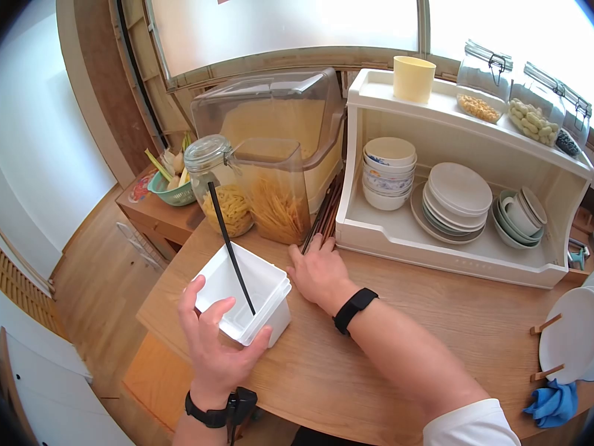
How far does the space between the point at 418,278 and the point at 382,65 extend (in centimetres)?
46.8

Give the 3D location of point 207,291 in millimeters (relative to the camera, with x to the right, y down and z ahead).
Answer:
(-116, 88, 271)

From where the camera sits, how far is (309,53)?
1.510 feet

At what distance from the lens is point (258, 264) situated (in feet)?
0.912

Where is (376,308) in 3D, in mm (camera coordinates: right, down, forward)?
(96, 105, 255)

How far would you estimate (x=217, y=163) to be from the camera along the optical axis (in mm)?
381

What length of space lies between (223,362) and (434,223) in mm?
434

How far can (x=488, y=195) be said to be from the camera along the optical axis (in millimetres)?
338

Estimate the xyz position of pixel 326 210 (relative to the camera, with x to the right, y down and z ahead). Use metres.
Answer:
(0.066, -0.027, 0.511)

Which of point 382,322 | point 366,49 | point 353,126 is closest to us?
point 382,322

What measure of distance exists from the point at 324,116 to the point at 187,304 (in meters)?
0.409

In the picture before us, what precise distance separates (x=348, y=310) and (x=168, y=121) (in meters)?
1.348

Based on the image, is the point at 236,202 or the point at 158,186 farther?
the point at 158,186

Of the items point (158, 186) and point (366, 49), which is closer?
point (366, 49)

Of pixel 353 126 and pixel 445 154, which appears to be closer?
pixel 353 126

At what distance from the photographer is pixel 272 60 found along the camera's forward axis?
0.507 meters

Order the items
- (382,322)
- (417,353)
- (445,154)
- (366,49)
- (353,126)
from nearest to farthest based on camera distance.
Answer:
1. (417,353)
2. (382,322)
3. (353,126)
4. (366,49)
5. (445,154)

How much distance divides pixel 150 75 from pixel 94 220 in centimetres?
166.9

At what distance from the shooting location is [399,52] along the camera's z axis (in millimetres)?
379

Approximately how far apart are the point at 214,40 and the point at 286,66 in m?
0.752

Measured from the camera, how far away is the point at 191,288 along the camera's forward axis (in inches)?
9.33

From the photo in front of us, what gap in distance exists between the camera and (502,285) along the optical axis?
0.307 m

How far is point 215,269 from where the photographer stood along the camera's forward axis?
0.281 metres
